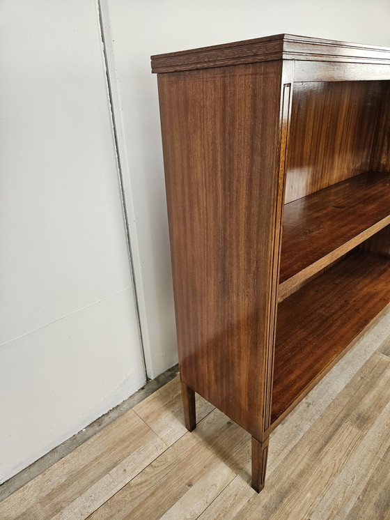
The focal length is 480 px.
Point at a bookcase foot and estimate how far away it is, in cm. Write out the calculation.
Position in the image: (259, 463)
Endpoints: (258, 492), (260, 442)
Size in the image = sqrt((260 - 258)^2 + (492 - 442)^2) = 50 px
Physical size ≈ 13.0 cm
Depth = focal length * physical size / size in the image = 480 * 13.0 / 50 = 124.8 cm
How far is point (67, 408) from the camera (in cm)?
142.7
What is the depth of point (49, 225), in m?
1.224
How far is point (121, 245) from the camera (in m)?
1.393
